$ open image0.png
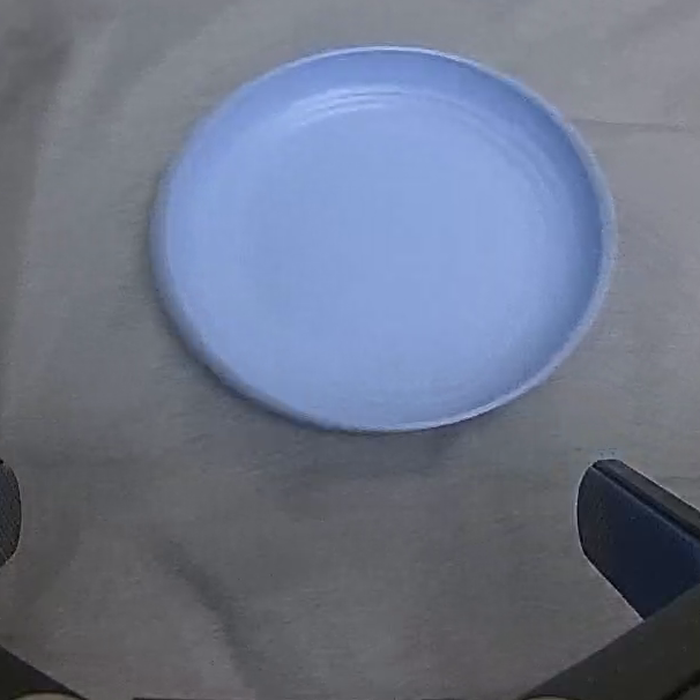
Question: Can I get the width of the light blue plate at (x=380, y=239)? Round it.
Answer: 20 cm.

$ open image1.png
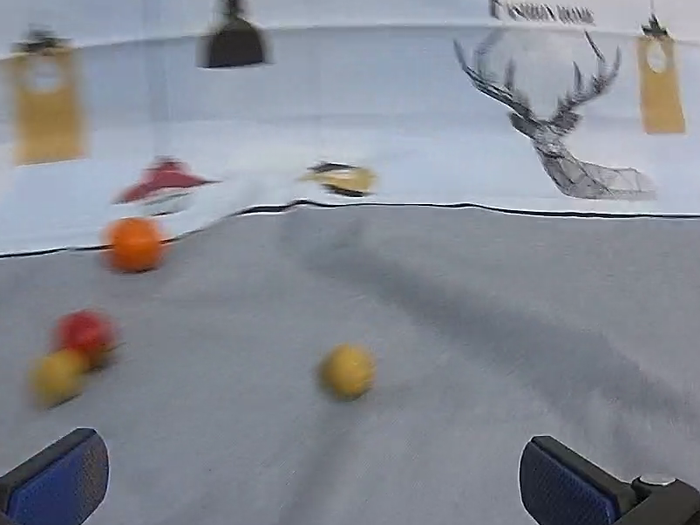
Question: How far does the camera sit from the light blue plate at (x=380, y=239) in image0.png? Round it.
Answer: 38 cm.

